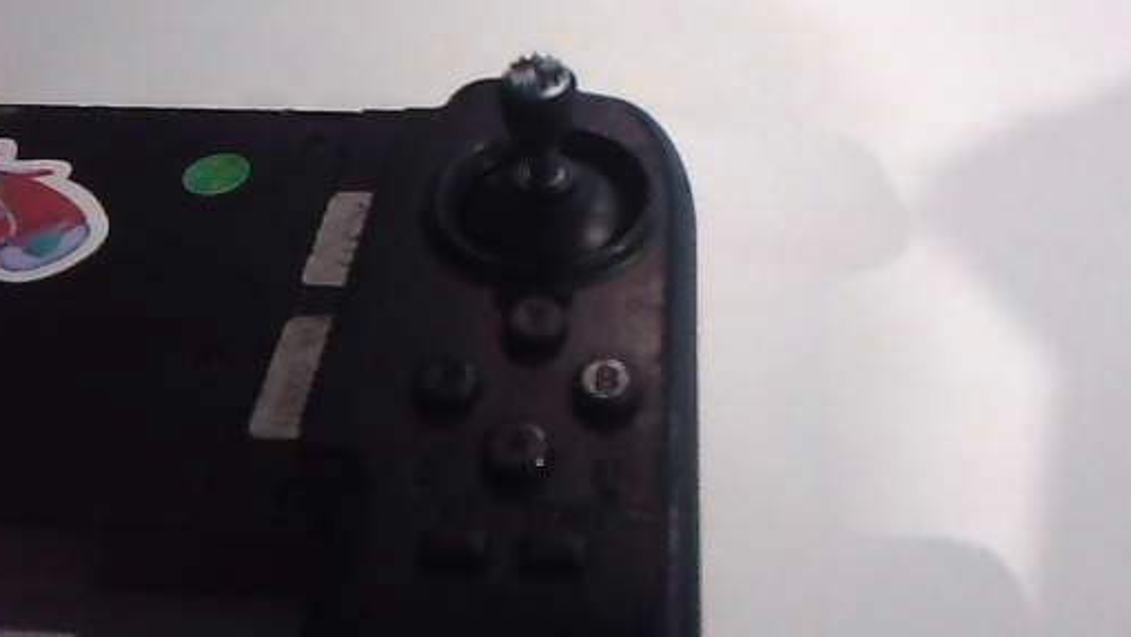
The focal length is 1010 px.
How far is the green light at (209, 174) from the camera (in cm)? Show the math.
Real span ≈ 1.0 cm
Endpoints: (185, 174), (249, 174)
Apparent span = 249 - 185 = 64 px
Depth = focal length * real span / apparent span = 1010 * 1.0 / 64 = 15.8 cm
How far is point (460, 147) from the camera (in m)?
0.14
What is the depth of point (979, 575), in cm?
14.0
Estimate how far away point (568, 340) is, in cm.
11.4
